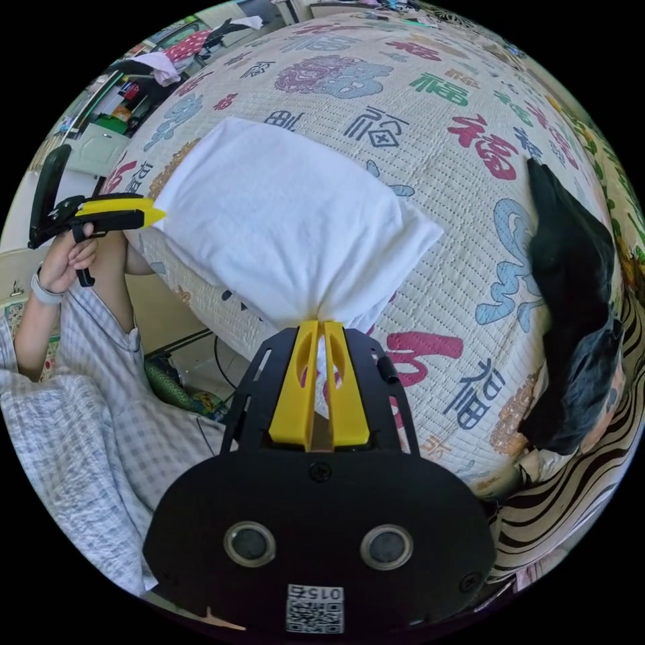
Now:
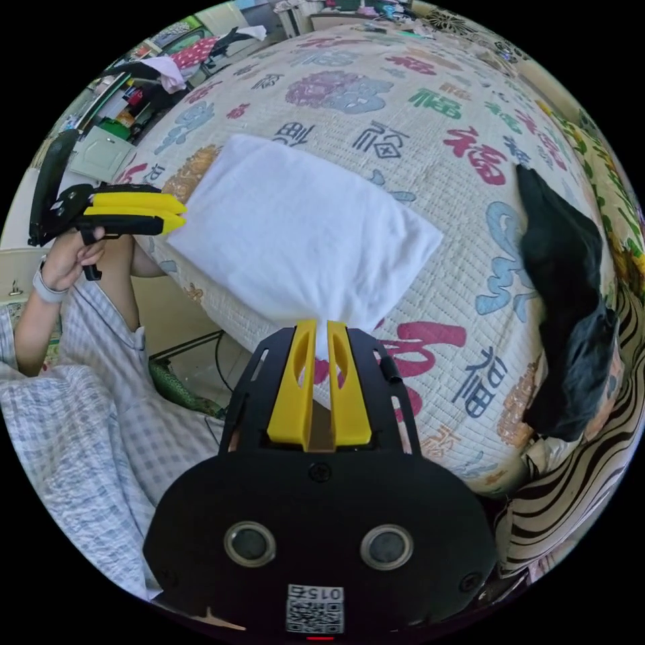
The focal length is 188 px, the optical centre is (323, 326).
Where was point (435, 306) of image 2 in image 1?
[429, 316]
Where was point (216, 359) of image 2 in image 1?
[215, 353]
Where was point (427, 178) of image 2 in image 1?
[428, 170]
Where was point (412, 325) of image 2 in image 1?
[403, 335]
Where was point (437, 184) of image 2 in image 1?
[439, 177]
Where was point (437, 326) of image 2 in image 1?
[431, 336]
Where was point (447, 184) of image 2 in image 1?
[451, 177]
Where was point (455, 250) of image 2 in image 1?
[457, 252]
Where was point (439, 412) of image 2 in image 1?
[429, 423]
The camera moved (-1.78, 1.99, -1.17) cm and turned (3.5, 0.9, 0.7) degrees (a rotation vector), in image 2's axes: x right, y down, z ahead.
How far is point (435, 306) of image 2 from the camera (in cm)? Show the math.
Same point in image 1: (429, 316)
Lens distortion: too large to triangulate
Depth: about 18.2 cm
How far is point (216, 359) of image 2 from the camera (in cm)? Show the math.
Same point in image 1: (215, 353)
Lens distortion: too large to triangulate
Depth: about 77.6 cm
